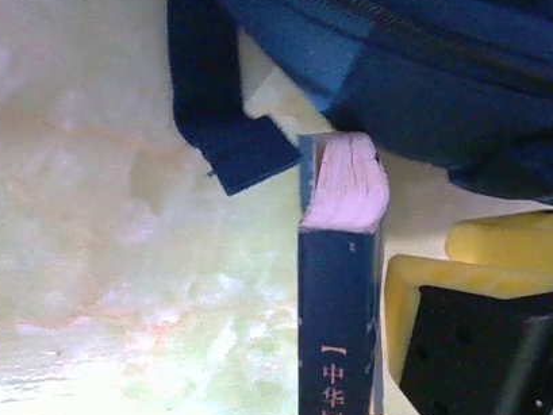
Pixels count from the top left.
the surface at (460, 37) z distance from camera - 14.0 centimetres
measured distance the surface at (254, 16) to the surface at (460, 37) - 5.5 centimetres
the surface at (521, 319) camera range - 11.6 centimetres
